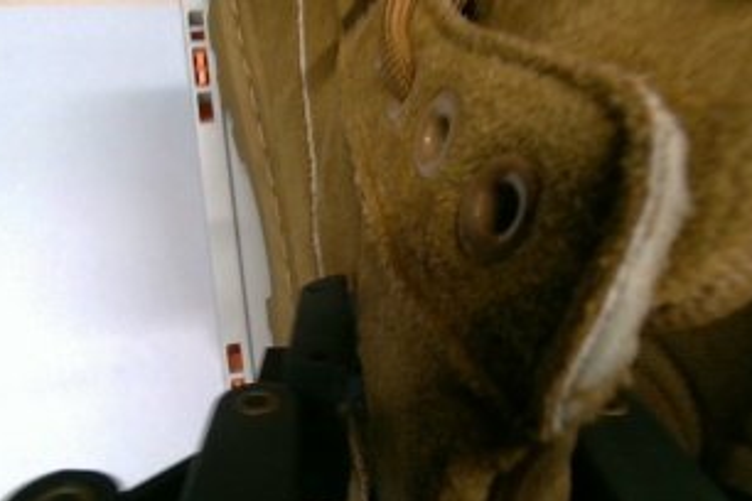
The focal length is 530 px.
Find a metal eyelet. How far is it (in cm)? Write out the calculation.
Position in the image: (502, 197)
Edge pixels: (466, 255), (530, 165)
Size in pixels = sqrt((530 - 466)^2 + (255 - 165)^2) = 110 px
Physical size: about 1.2 cm
Depth = focal length * physical size / size in pixels = 530 * 1.2 / 110 = 5.8 cm
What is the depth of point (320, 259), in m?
0.125
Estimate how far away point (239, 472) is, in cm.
6.2
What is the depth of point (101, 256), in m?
0.327
